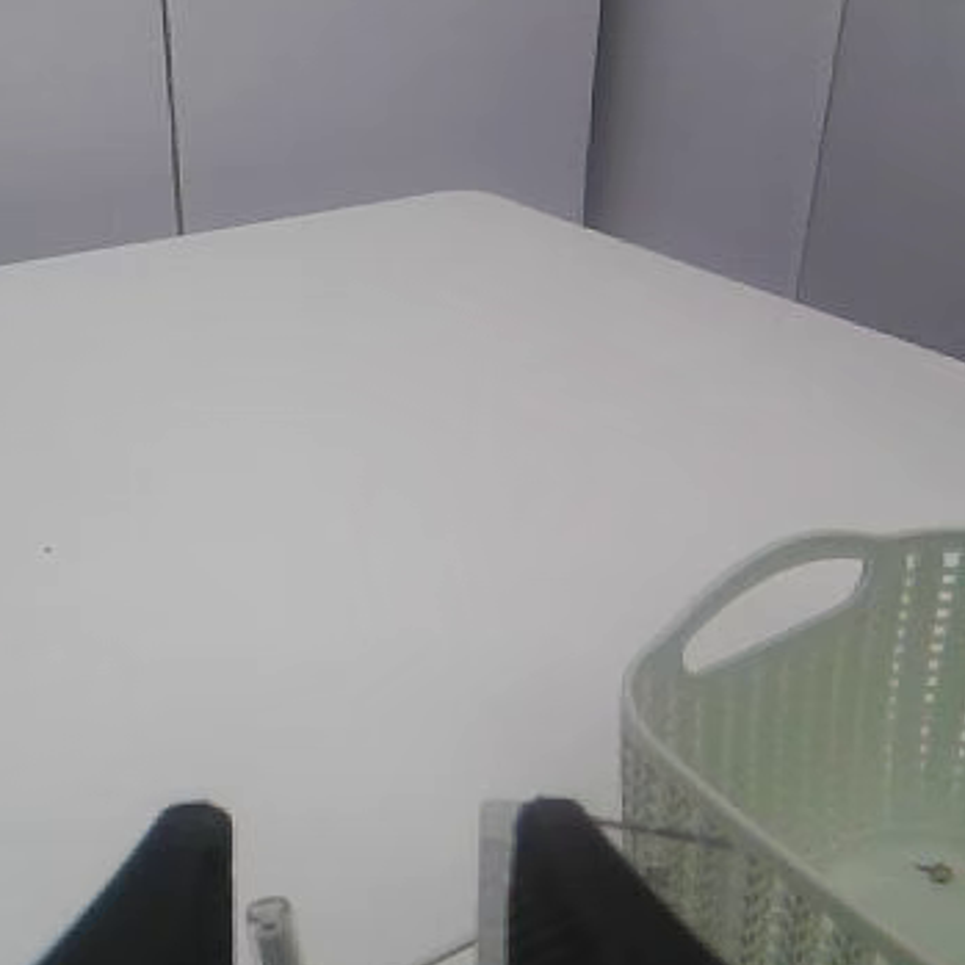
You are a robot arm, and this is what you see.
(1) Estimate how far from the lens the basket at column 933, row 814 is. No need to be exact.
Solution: about 38 centimetres
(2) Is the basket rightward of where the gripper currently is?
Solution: yes
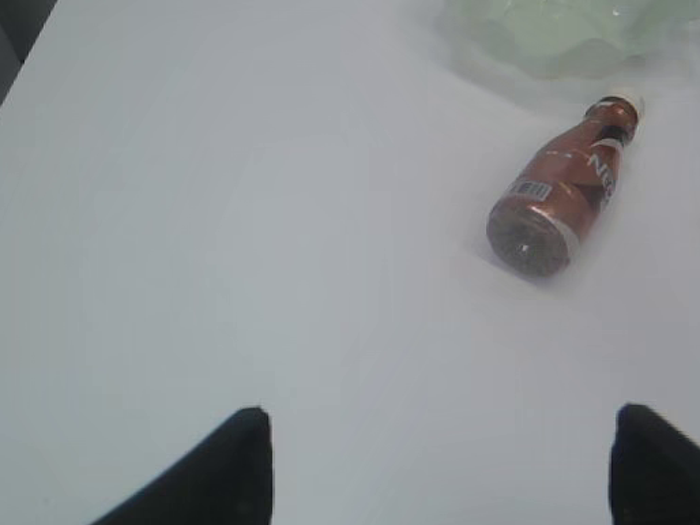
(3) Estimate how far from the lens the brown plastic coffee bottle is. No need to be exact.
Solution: about 39 centimetres
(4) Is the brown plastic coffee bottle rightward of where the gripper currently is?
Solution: yes
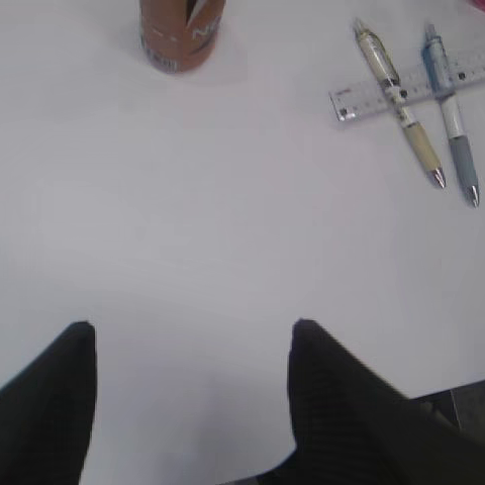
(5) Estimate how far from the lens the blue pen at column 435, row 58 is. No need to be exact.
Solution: about 39 centimetres
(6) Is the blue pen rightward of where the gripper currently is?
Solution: yes
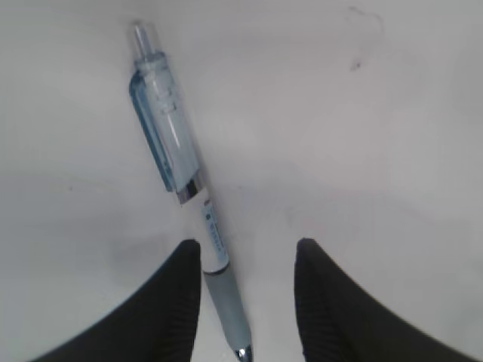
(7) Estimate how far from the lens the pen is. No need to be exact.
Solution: about 13 centimetres
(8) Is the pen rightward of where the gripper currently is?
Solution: no
